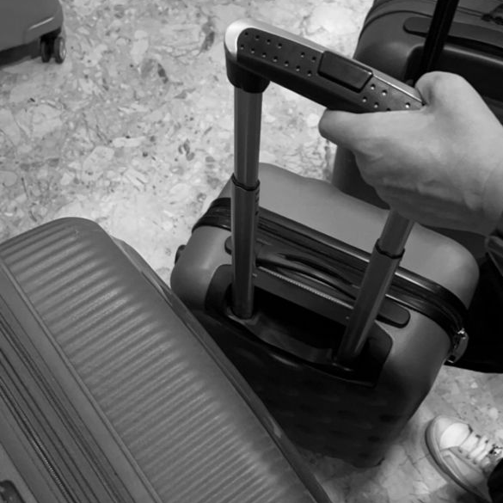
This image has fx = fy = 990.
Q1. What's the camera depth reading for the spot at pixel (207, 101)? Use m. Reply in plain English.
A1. Depth: 1.92 m.

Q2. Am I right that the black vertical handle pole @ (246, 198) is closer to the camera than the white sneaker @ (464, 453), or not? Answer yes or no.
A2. yes

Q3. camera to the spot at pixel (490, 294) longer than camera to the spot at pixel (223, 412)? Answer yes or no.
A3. yes

